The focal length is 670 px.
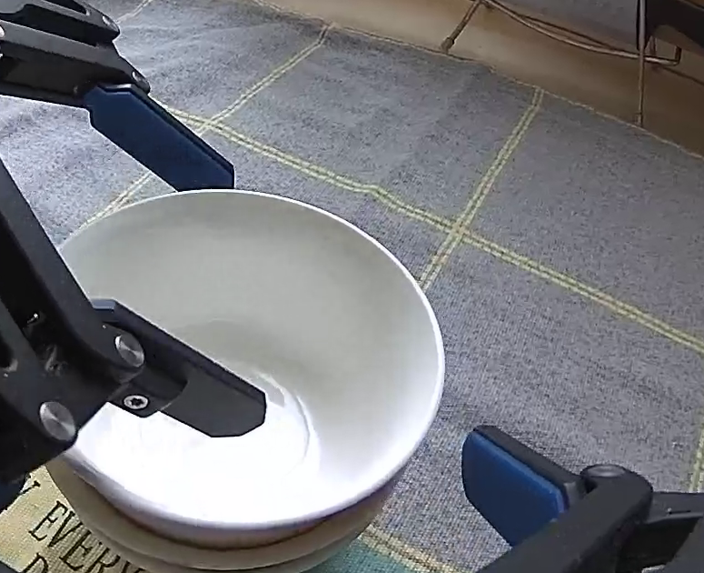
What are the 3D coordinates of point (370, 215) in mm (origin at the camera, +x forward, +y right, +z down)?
(332, 9, -35)

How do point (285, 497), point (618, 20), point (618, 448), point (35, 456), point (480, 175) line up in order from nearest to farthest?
point (35, 456) → point (285, 497) → point (618, 448) → point (480, 175) → point (618, 20)

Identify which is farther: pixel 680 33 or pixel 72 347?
pixel 680 33

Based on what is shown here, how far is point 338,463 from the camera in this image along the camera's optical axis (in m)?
0.169

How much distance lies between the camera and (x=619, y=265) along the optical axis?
326 mm

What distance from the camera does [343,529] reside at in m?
0.144

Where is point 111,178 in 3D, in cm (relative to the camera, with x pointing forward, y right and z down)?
(33.9, -12.7, -5.7)

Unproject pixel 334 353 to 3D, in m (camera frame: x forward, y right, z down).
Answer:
(0.185, -0.005, 0.018)

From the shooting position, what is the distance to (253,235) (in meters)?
0.190

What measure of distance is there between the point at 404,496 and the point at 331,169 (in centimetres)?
18.3

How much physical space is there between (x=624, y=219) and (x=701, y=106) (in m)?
0.178

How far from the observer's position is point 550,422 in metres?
0.263

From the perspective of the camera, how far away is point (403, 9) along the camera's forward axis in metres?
0.494

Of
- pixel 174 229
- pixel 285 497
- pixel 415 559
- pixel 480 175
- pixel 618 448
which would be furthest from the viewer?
pixel 480 175

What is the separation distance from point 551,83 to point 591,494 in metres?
0.396

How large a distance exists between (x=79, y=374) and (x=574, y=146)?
0.347 meters

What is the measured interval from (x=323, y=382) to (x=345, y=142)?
0.703ft

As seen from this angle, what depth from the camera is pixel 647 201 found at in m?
0.363

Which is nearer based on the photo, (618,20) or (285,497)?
(285,497)

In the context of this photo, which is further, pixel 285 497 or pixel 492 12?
pixel 492 12

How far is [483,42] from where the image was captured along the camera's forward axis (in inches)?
18.33

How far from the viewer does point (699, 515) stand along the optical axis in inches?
3.23

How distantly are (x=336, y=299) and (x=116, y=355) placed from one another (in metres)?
0.077
